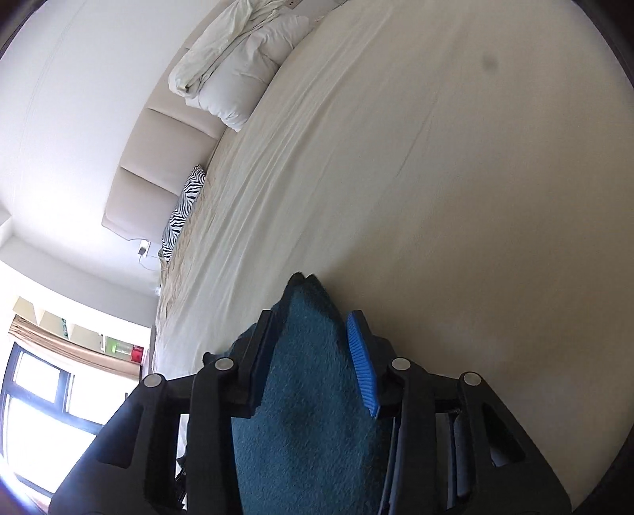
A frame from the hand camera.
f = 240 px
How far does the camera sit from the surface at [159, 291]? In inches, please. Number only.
65
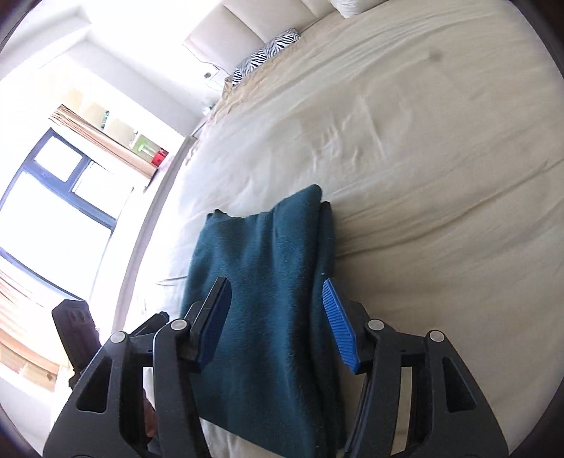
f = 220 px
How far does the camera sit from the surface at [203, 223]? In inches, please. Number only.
18
